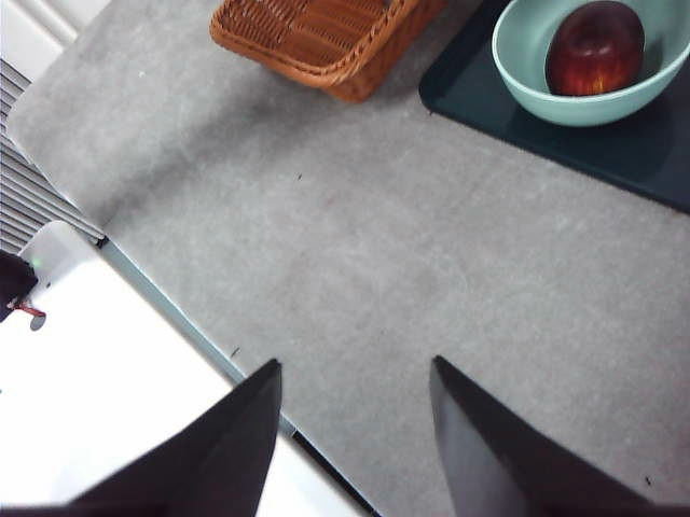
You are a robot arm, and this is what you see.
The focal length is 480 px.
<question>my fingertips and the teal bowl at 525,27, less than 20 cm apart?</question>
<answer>Nope.</answer>
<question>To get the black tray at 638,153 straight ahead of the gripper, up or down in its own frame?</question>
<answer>up</answer>
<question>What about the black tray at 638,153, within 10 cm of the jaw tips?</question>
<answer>Nope.</answer>
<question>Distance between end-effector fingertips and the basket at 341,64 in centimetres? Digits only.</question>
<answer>30.1</answer>
